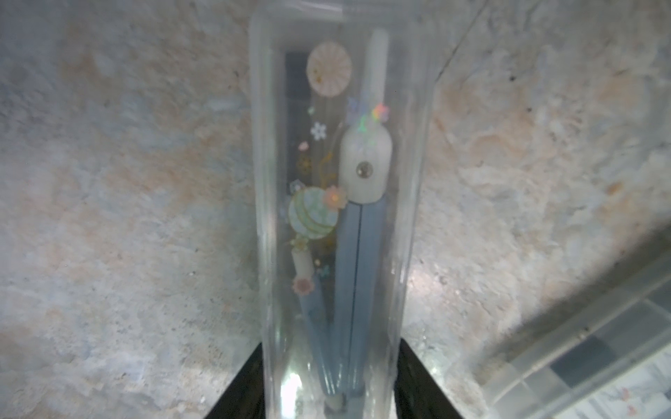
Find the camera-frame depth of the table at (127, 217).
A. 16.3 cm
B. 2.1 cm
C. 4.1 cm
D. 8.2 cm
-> D
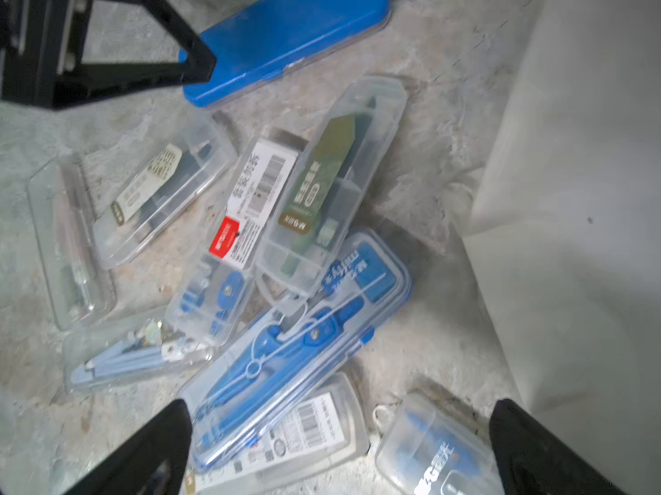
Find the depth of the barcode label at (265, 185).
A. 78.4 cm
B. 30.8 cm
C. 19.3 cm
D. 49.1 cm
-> C
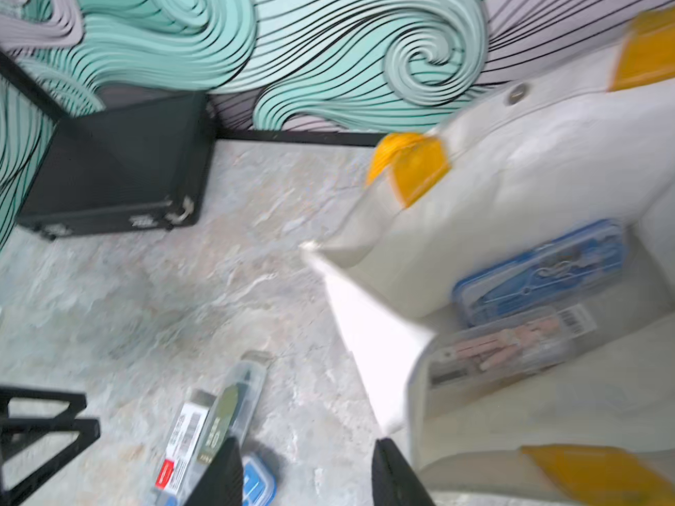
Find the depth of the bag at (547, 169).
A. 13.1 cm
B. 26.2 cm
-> B
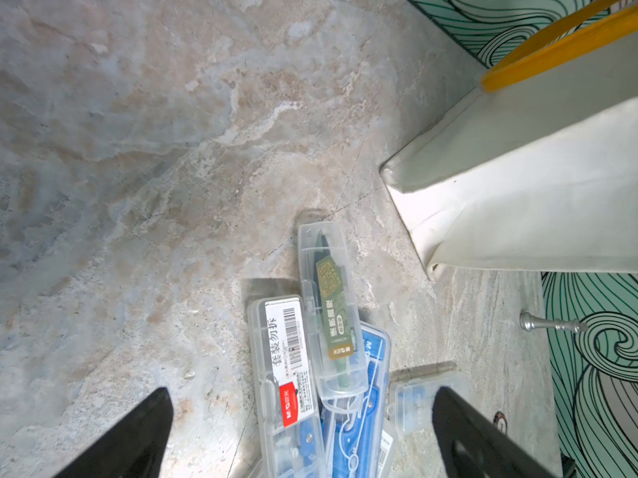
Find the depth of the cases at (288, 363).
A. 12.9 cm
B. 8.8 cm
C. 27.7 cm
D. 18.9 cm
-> D
